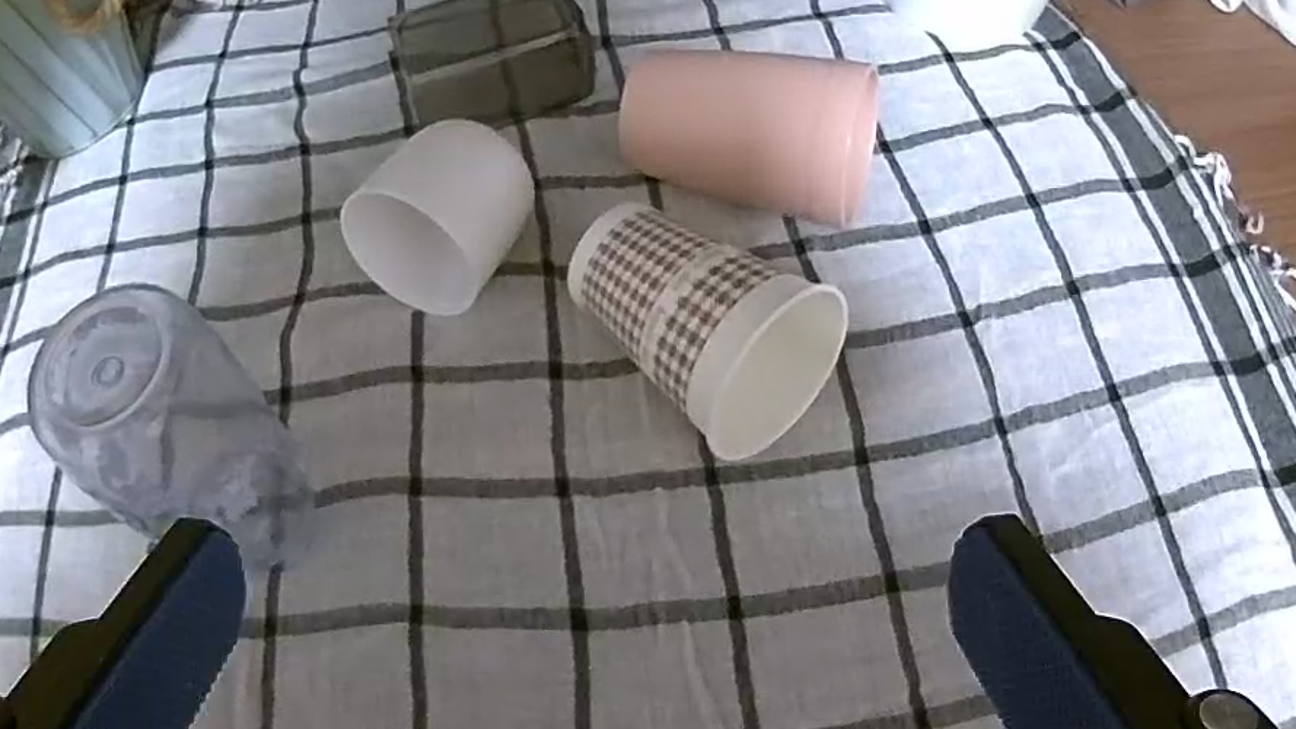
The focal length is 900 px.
Prompt: whats closer to the camera the white cup at <438, 215> or the dark smoky cup at <492, 66>
Response: white cup

Prompt: Check whether the width of the checked paper cup at <707, 328> is under 3 centimeters. Answer yes or no.
Response: no

Prompt: For this photo, is the checked paper cup at <707, 328> or the pink cup at <751, 131> closer to the camera?
Response: checked paper cup

Prompt: gripper aperture needed for the white cup at <438, 215> in cm? Leave out the unit.
Response: 6.5

